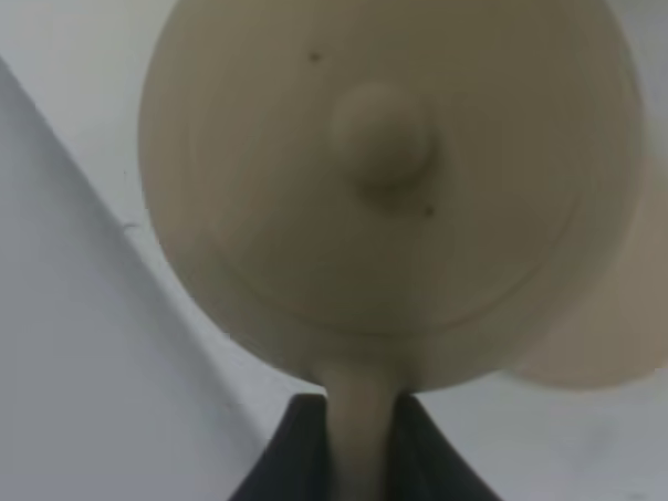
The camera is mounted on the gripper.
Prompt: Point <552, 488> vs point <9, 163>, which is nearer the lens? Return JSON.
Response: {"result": "point <552, 488>"}

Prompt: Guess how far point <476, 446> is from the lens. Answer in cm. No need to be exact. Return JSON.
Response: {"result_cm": 31}

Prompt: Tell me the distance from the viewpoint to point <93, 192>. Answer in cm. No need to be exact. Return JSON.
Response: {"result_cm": 38}

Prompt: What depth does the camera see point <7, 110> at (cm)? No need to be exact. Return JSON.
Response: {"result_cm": 38}

